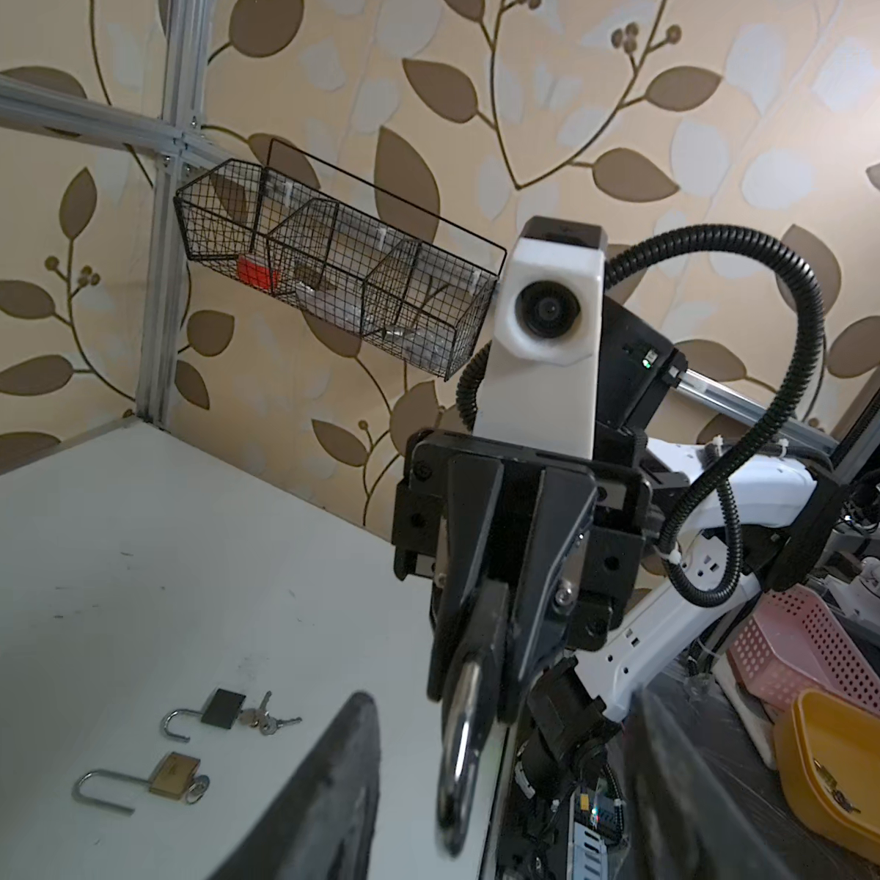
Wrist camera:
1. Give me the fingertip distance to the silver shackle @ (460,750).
Approximately 0.9 centimeters
